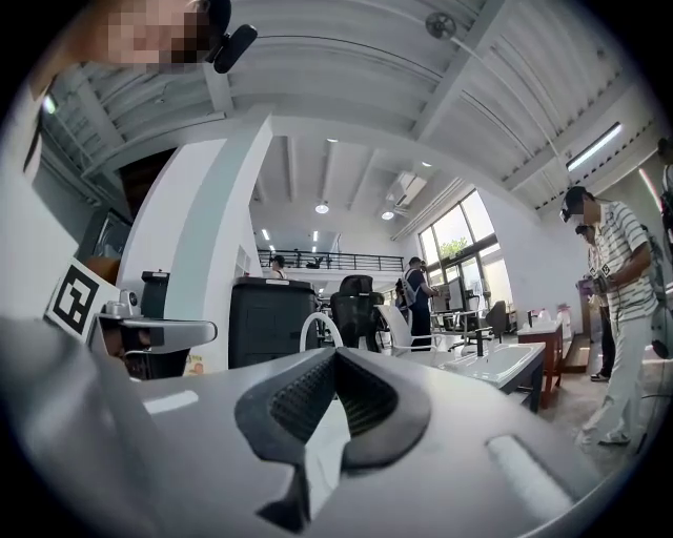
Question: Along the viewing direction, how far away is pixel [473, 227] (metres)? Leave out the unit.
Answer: 4.07

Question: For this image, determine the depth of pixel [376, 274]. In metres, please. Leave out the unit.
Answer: 6.89

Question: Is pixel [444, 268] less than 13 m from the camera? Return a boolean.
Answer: true

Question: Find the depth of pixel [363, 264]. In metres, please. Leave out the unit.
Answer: 7.06

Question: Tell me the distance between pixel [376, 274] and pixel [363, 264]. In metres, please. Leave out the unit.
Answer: 0.77

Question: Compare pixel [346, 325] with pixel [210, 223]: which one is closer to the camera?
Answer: pixel [210, 223]

